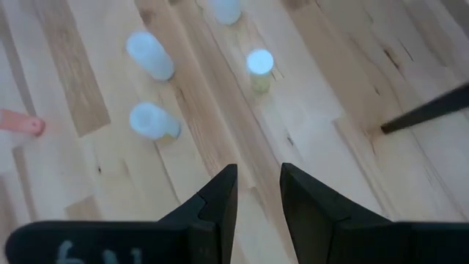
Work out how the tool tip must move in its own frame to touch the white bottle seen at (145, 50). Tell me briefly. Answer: Move 10.7 cm left, 5.1 cm up and 16.5 cm forward.
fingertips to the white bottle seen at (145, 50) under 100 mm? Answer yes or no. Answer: No.
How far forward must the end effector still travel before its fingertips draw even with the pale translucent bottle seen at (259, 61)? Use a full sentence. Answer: Counting only the direction the gripper points, the pale translucent bottle seen at (259, 61) is ahead of the jaw tips by 14.5 cm.
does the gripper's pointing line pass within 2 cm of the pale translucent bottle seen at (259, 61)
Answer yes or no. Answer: No.
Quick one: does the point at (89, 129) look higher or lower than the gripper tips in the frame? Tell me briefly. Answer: In the frame, the point at (89, 129) appears higher than the gripper tips.
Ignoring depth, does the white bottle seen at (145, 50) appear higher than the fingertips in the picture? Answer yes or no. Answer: Yes.
